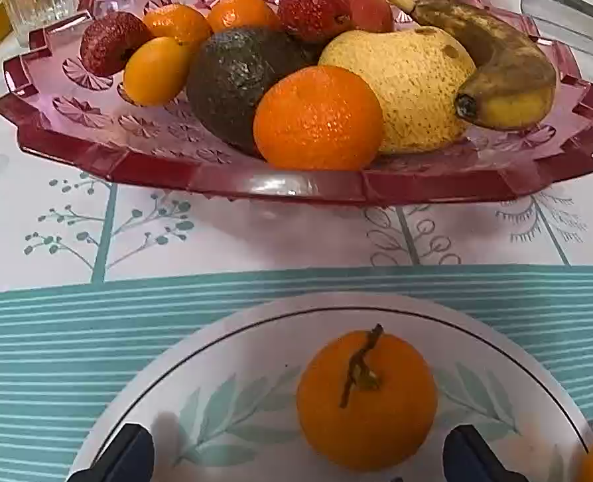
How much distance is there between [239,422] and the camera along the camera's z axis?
118 millimetres

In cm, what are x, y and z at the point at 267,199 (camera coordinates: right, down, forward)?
(-0.6, -0.9, 8.5)

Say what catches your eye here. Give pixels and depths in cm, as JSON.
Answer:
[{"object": "stemmed mandarin", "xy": [367, 400], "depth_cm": 9.4}, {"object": "dark pebbly avocado", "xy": [240, 81], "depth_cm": 15.7}, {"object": "browned banana", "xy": [492, 61], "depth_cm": 13.9}, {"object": "speckled pear", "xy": [412, 84], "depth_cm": 14.4}, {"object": "pink faceted fruit bowl", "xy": [137, 164], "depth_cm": 8.8}]

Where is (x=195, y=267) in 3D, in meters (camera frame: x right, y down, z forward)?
(-0.039, 0.010, 0.155)

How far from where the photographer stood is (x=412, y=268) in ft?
0.52

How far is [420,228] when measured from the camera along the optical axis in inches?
6.77

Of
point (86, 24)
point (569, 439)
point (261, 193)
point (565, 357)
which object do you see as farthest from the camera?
point (86, 24)

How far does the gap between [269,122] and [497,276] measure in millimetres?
110

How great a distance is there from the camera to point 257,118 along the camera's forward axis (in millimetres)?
138

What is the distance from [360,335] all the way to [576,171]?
82 millimetres

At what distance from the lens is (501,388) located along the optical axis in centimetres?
12.7

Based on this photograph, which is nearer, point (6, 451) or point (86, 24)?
point (6, 451)

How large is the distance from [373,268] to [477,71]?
0.286 feet

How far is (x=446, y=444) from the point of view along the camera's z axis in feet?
0.33

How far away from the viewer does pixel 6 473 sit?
0.325ft

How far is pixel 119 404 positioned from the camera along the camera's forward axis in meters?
0.12

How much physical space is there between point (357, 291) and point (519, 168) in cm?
7.7

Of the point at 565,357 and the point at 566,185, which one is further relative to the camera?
the point at 566,185
